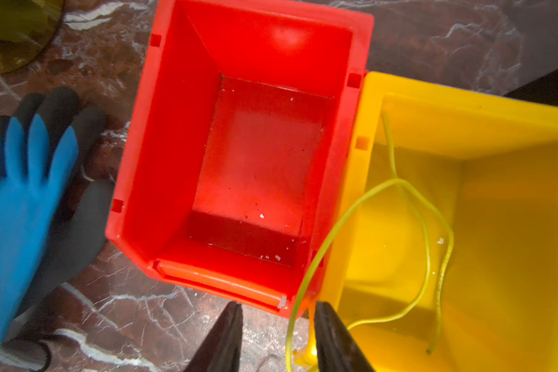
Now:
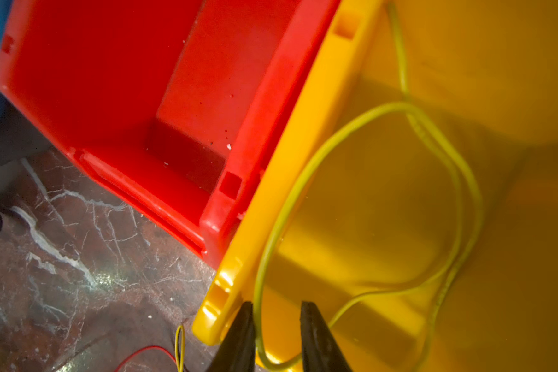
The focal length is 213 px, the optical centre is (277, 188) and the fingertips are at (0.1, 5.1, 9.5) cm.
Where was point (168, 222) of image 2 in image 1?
[241, 294]
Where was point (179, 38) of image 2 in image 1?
[203, 144]
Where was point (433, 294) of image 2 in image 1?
[435, 284]
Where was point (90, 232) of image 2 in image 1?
[147, 326]
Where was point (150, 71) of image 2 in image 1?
[189, 177]
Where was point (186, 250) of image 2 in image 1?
[245, 310]
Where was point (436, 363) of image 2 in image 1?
[452, 322]
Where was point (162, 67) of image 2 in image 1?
[195, 170]
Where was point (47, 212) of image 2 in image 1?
[97, 323]
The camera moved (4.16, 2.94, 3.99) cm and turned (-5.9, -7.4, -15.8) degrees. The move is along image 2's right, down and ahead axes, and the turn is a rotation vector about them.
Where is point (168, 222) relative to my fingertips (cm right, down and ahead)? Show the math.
Match in image 1: (241, 294)
Lens distortion: small
Without the rotation = (241, 294) rotated by (5.9, 7.4, 15.8) degrees = (247, 257)
Shift in x = 247 - 168 = 79 px
Pixels from centre = 247 - 277 = -30 px
Depth = (focal length · move right - pixels from centre · move ahead) / shift = (213 · 4.16 - (-30) · 3.99) / 79 = (886.08 - (-119.7)) / 79 = 1005.78 / 79 = 12.7 cm
Right of the camera ≈ -6.5 cm
Down from the camera ≈ 1.9 cm
From the fingertips = (right, down, depth) - fingertips = (-6.5, 1.9, 12.7) - (0.1, 5.1, 9.5) = (-6.6, -3.2, 3.2) cm
Between the fingers? no
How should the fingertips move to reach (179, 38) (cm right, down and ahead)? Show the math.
Match in image 1: (203, 144)
Lens distortion: small, but non-square pixels can throw off triangulation
Depth by eye ≈ 14.9 cm
Right of the camera ≈ -6.8 cm
Down from the camera ≈ -9.8 cm
From the fingertips = (right, down, depth) - fingertips = (-6.8, -9.8, 14.9) - (0.1, 5.1, 9.5) = (-6.9, -14.9, 5.4) cm
Between the fingers? no
